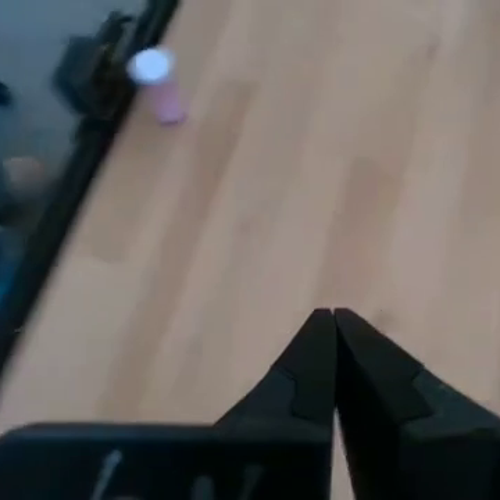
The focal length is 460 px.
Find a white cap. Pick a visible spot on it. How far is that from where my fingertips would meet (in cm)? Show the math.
Where the fingertips would meet: pixel (333, 327), depth ≈ 10.9 cm
White cap: pixel (150, 64), depth ≈ 31.7 cm
Ahead = object depth − fingertip depth = 31.7 − 10.9 = 20.8 cm
Right of the fingertips ≈ -10.8 cm
Down from the fingertips ≈ -14.9 cm
Total distance = √(ahead² + right² + down²) = √(20.8² + (-10.8)² + (-14.9)²) = 27.8 cm
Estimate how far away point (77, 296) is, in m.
0.331
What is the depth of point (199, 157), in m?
0.365
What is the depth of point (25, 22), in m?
1.399
